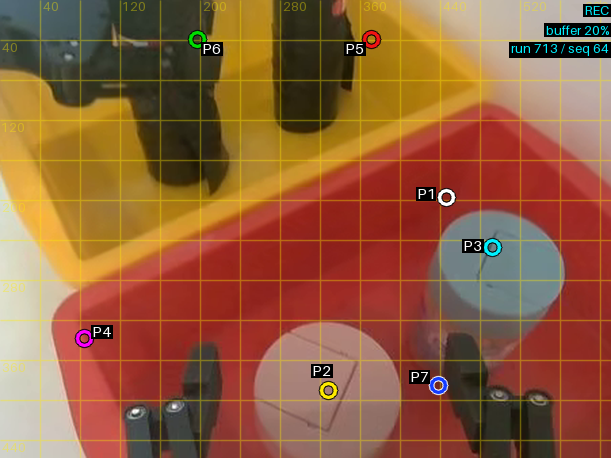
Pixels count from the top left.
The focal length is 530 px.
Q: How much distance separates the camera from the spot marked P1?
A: Approx. 306 mm
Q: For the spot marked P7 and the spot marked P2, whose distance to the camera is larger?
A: The spot marked P7
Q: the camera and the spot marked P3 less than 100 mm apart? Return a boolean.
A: False
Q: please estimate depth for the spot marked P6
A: Approx. 265 mm
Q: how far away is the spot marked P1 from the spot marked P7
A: Approx. 108 mm
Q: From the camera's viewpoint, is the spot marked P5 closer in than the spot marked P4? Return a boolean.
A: False
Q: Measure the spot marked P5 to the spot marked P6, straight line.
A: Approx. 131 mm
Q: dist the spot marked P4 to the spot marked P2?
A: Approx. 98 mm
